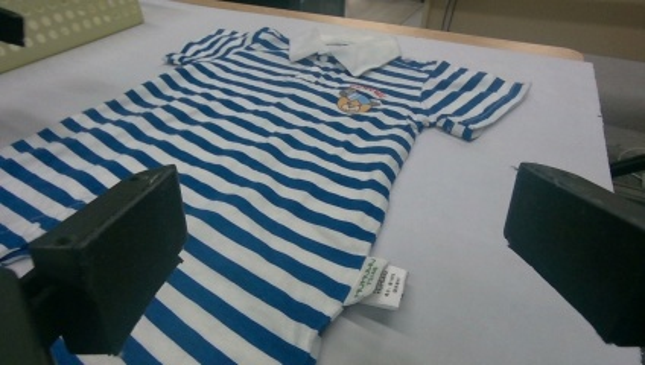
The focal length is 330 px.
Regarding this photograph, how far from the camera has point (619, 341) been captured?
6.5 cm

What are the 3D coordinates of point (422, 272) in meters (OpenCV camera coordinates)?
(0.053, 0.048, 0.173)

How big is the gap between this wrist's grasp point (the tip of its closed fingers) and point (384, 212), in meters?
0.10

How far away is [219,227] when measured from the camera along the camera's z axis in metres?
0.20

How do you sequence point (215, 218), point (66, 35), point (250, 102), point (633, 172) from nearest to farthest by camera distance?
point (215, 218) → point (250, 102) → point (66, 35) → point (633, 172)

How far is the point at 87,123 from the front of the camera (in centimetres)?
29.1

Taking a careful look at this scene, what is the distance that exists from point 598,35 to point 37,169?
1.71 m

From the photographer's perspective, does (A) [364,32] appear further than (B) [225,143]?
Yes

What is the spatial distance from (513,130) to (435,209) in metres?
0.12

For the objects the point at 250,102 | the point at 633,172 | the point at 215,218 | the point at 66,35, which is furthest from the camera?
the point at 633,172

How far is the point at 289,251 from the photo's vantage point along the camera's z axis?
0.18m

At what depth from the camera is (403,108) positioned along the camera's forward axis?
29.5 centimetres

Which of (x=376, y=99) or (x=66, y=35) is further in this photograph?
(x=66, y=35)

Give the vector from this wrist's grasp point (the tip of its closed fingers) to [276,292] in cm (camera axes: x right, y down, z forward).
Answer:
(-3.2, 4.9, 5.3)

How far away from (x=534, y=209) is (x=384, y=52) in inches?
12.36

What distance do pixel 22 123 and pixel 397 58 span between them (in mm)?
371

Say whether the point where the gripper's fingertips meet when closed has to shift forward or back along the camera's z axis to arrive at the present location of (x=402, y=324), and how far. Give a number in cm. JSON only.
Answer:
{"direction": "forward", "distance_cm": 4.1}

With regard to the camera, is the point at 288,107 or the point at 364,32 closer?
the point at 288,107

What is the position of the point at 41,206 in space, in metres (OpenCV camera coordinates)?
(-0.183, 0.016, 0.215)

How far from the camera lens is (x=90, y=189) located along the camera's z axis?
225 millimetres

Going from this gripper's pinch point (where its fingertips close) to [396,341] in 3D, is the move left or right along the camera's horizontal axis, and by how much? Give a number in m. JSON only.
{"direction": "right", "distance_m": 0.024}

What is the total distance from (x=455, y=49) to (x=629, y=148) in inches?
56.89

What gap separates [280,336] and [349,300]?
36 millimetres

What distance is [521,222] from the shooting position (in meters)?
0.09

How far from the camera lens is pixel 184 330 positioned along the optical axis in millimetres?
153

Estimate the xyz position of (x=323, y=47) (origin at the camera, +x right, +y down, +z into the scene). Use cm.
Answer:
(0.1, -15.5, 38.0)

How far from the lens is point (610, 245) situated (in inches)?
2.56
